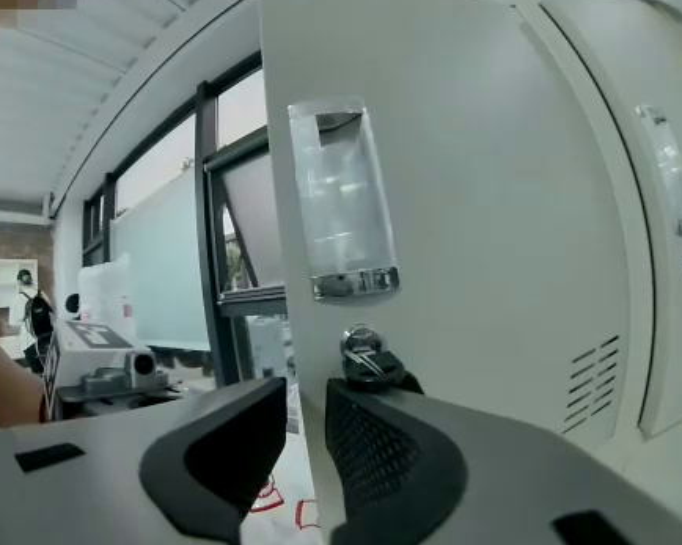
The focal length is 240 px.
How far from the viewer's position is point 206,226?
116.4 cm

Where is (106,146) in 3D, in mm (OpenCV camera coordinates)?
(-2181, -1172, 1415)

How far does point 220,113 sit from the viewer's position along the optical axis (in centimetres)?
126.1

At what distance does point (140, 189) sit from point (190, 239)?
104.9cm

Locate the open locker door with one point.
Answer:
(470, 245)

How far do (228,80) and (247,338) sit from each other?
5.598 feet

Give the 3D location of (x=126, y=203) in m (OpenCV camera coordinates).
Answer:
(-2.081, -0.659, 1.715)

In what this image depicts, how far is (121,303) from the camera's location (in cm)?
82.5

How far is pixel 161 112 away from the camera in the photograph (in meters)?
1.299

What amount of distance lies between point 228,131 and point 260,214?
642 mm

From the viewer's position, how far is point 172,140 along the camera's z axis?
144.0 centimetres

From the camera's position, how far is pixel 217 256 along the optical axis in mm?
1193

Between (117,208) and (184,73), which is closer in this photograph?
(184,73)

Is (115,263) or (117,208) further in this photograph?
(117,208)

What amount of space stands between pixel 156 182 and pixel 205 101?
0.809m

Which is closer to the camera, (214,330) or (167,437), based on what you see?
(167,437)

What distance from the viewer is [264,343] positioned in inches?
53.16

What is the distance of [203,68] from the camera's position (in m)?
1.070
